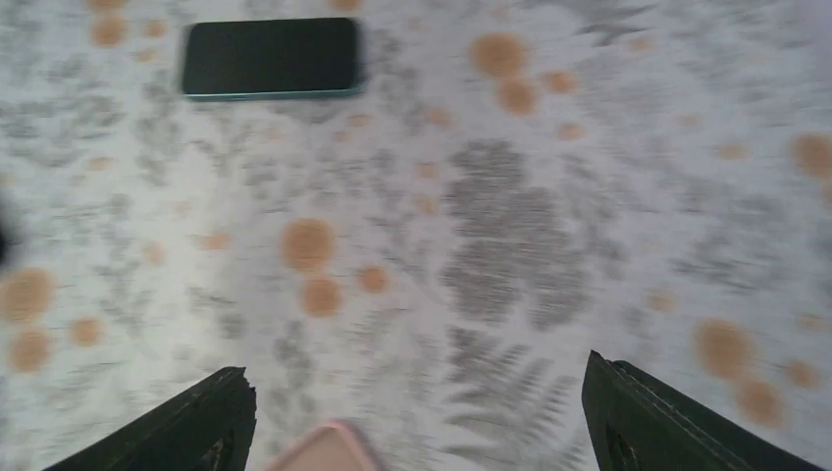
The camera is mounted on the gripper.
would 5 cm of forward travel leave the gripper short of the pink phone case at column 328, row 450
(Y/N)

Y.

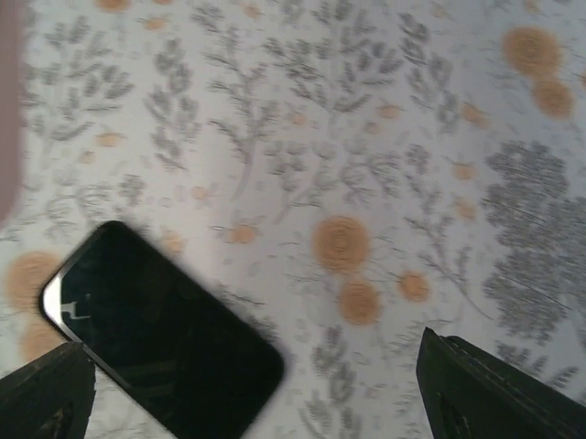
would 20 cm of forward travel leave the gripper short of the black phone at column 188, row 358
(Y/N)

N.

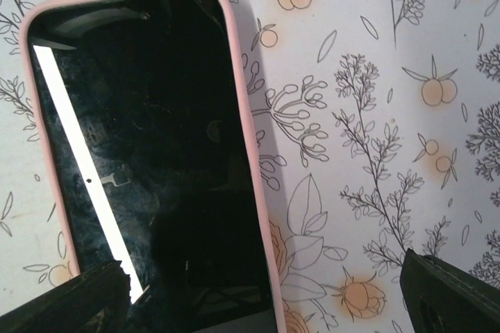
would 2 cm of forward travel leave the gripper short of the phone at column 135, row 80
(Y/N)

Y.

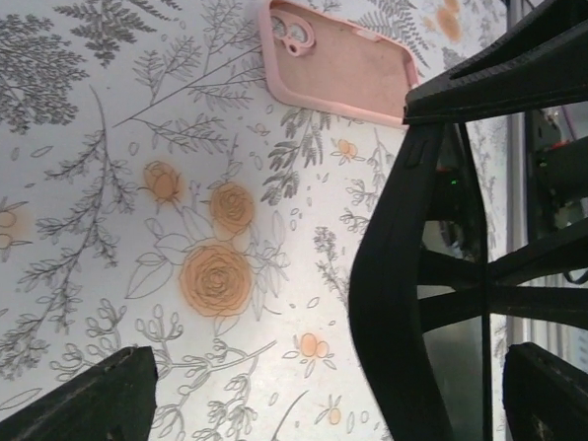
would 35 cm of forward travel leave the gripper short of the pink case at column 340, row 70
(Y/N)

N.

